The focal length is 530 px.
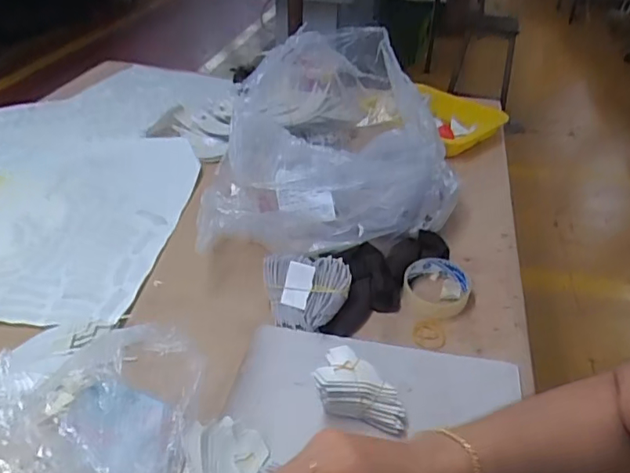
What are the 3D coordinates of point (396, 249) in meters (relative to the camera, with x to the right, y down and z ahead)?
(0.111, 0.018, 0.726)

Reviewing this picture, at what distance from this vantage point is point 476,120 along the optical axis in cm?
112.7

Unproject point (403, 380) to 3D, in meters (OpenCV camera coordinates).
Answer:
(0.095, 0.155, 0.574)

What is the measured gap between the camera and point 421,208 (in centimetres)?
75.0

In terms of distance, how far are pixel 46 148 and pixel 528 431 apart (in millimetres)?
903

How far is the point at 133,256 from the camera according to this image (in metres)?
0.73

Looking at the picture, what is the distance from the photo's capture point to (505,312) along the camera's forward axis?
664mm

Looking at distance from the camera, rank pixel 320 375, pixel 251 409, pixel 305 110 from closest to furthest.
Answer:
pixel 320 375 → pixel 251 409 → pixel 305 110

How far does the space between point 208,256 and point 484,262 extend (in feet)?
1.26

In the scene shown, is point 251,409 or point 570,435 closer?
point 570,435

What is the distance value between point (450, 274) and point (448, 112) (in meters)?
0.52

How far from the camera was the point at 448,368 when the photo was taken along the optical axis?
1.943 feet

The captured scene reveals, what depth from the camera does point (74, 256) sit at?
74.0 cm

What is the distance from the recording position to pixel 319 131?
987 mm

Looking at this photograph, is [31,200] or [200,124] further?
[200,124]

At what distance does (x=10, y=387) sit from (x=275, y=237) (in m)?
0.34

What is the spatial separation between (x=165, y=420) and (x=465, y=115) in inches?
35.32

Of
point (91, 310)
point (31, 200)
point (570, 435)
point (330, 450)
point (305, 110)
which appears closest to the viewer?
point (330, 450)

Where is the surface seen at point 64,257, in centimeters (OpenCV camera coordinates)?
(-34.5, 2.9, 73.8)

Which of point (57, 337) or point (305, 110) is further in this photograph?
point (305, 110)

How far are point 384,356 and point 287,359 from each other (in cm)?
10.8

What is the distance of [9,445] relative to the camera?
368 mm

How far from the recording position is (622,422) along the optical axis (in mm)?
394
